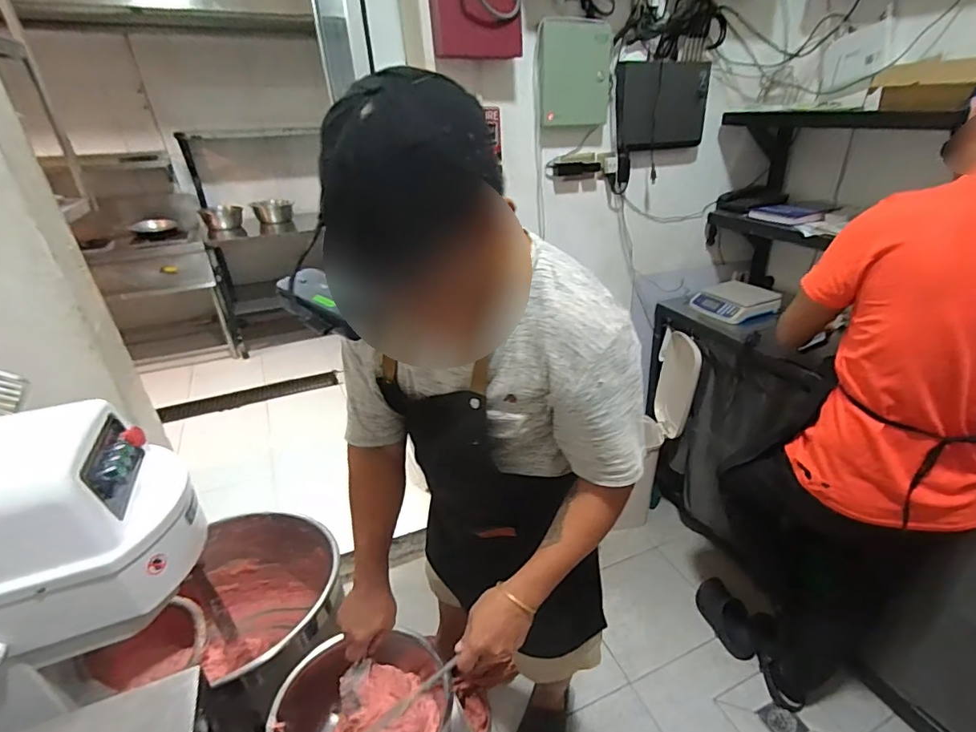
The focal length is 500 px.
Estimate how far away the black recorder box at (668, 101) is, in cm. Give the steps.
Edge pixels: (615, 106), (706, 106)
Real size ≈ 27.9 cm
Size in pixels = 706 − 615 = 91 px
Depth = focal length × real size / size in pixels = 500 × 27.9 / 91 = 153.3 cm
